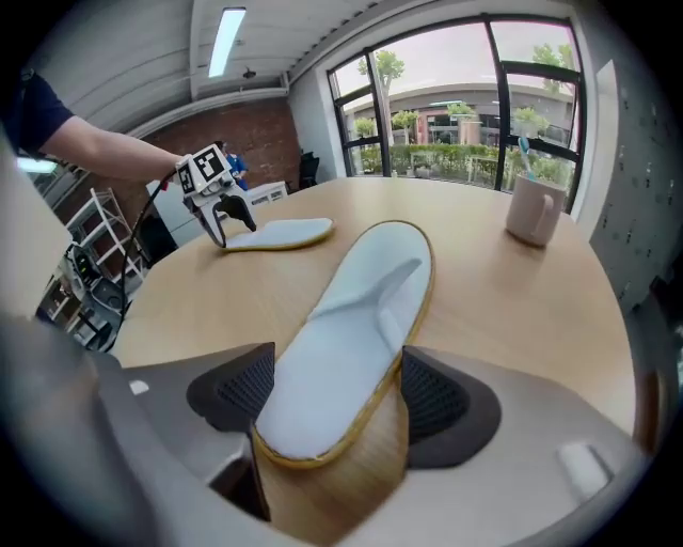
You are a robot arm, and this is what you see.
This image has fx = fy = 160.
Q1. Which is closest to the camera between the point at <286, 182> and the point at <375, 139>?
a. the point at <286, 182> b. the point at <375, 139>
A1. b

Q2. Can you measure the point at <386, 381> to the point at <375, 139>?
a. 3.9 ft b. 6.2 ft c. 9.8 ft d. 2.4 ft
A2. c

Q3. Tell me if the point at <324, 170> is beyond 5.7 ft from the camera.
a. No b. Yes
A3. b

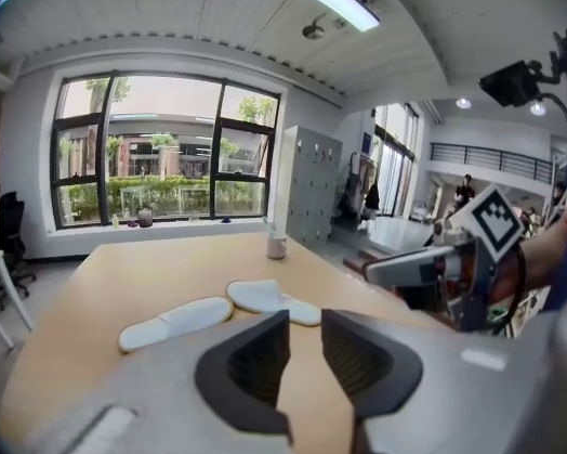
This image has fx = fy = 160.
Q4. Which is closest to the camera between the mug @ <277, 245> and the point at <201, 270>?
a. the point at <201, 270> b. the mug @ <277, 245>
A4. a

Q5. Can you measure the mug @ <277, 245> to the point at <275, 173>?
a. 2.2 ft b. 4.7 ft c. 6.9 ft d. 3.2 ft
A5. c

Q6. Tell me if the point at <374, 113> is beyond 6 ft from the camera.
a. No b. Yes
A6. b

